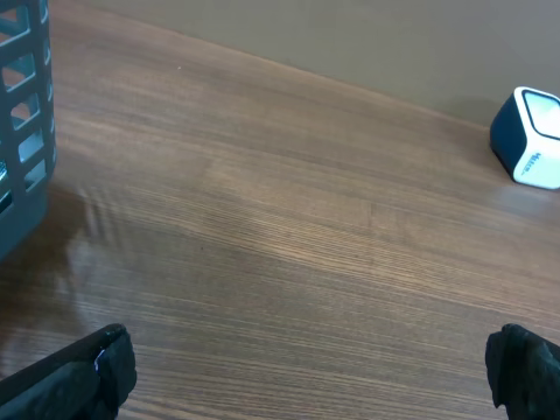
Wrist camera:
With the point at column 371, row 266 as zero, what's the depth of the scanner at column 537, row 138?
[A] 0.13m
[B] 0.08m
[C] 0.05m
[A]
The point at column 43, row 249 vs the point at column 488, row 268: is the first one farther from the camera?
[A] No
[B] Yes
[A]
In this picture, how far from the camera is the point at column 494, row 18?
[A] 0.24m
[B] 0.12m
[C] 1.04m
[D] 0.50m
[D]
Camera distance of the point at column 512, row 355?
[A] 0.08m
[B] 0.04m
[C] 0.02m
[A]
Need the closer of the point at column 69, row 109 and the point at column 419, row 391 to the camera.
[A] the point at column 69, row 109
[B] the point at column 419, row 391
[B]
